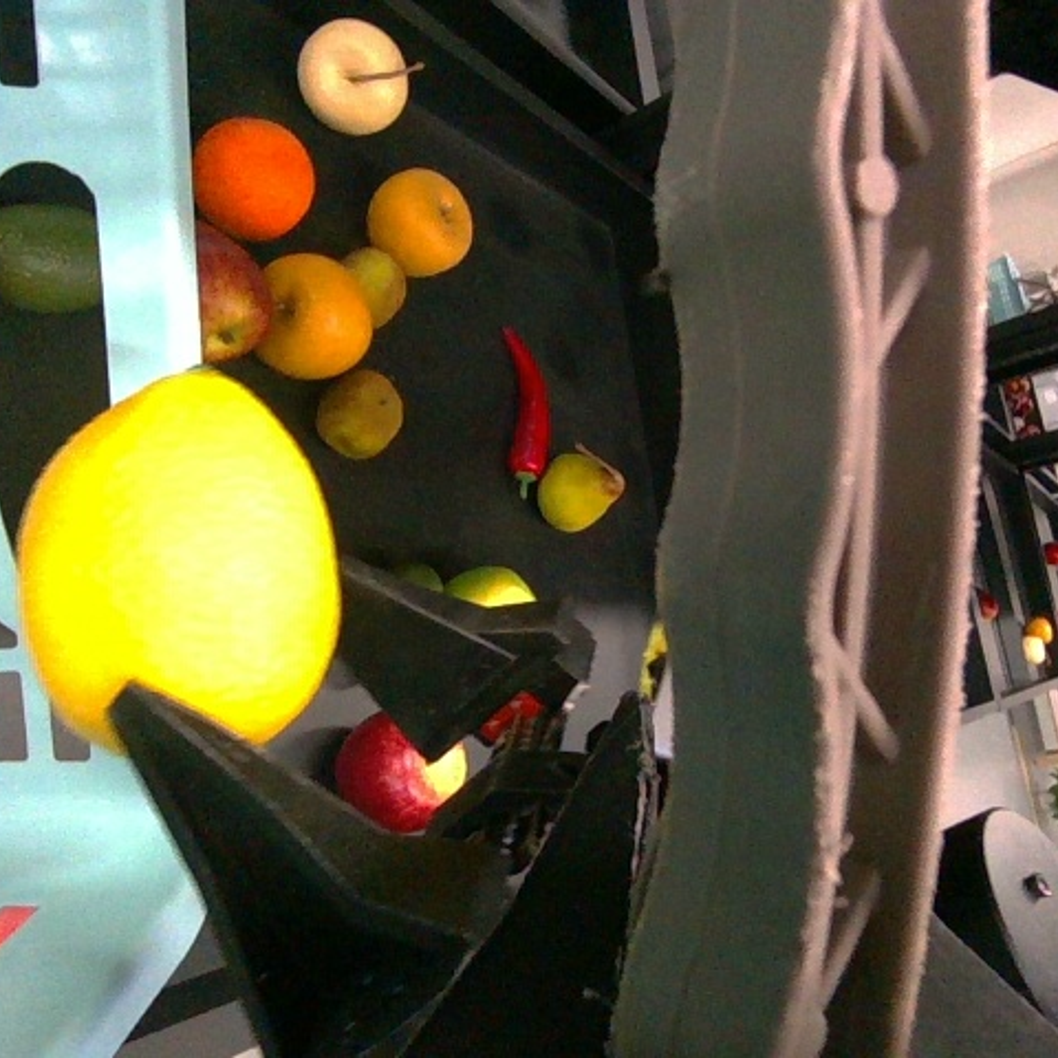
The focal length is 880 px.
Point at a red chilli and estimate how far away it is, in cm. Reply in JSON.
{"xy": [536, 419], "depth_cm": 79.5}
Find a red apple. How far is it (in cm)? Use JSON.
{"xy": [236, 303], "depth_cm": 50.8}
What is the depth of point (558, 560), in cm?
80.7
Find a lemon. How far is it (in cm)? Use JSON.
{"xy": [492, 585], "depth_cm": 64.8}
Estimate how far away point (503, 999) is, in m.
0.061
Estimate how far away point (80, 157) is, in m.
0.210
